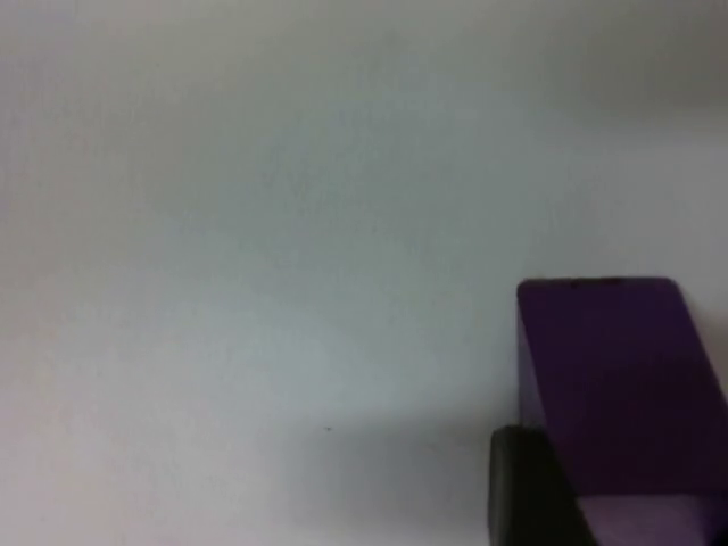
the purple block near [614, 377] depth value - 11.6cm
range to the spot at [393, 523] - 13.4cm
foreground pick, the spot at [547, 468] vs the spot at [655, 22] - The spot at [547, 468]
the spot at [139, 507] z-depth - 13.6cm
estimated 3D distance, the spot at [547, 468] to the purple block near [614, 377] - 2.6cm
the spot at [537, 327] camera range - 12.4cm
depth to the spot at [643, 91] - 12.6cm
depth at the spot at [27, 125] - 13.0cm
